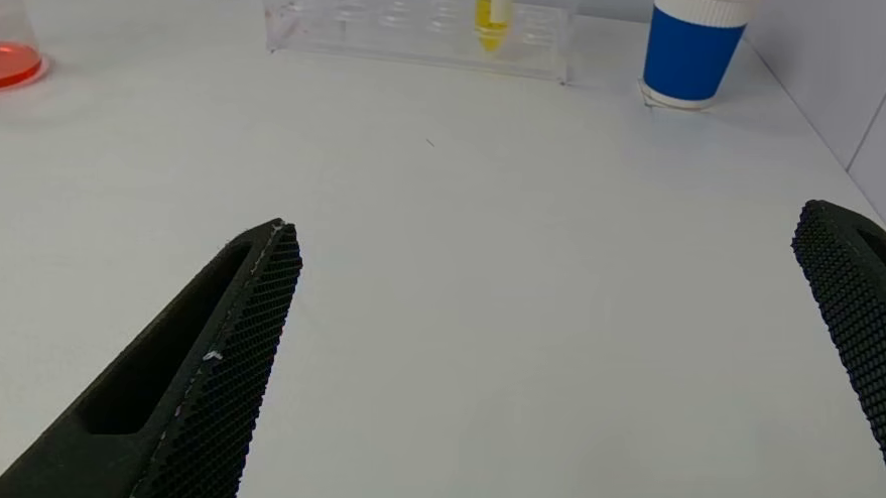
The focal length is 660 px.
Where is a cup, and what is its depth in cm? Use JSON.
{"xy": [704, 17], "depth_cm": 45.9}
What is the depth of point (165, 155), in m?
0.381
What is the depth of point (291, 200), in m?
0.362
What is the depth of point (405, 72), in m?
0.503
